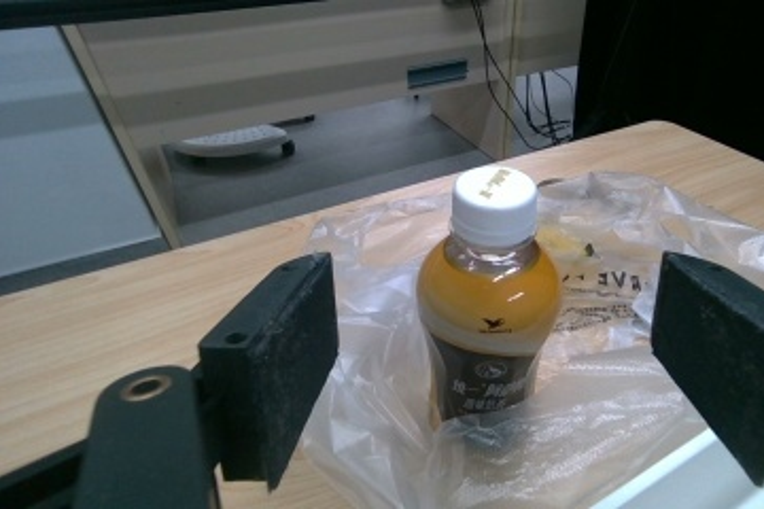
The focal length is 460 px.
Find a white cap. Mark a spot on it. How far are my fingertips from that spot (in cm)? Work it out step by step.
Where the fingertips would meet: pixel (487, 285), depth ≈ 11.4 cm
White cap: pixel (493, 200), depth ≈ 15.5 cm
Forward = object depth - fingertip depth = 15.5 - 11.4 = 4.1 cm
Right of the fingertips ≈ 0.6 cm
Down from the fingertips ≈ -2.6 cm
Straight-line distance = sqrt(forward^2 + right^2 + down^2) = sqrt(4.1^2 + 0.6^2 + (-2.6)^2) = 4.9 cm
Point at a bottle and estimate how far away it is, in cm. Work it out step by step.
Location: (487, 281)
Edge pixels: (419, 301), (558, 282)
Size in pixels = sqrt((558 - 419)^2 + (301 - 282)^2) = 140 px
True size ≈ 5.4 cm
Depth = focal length * true size / size in pixels = 460 * 5.4 / 140 = 17.7 cm
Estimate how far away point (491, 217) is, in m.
0.15
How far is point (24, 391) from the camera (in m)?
0.29
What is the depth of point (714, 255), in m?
0.30
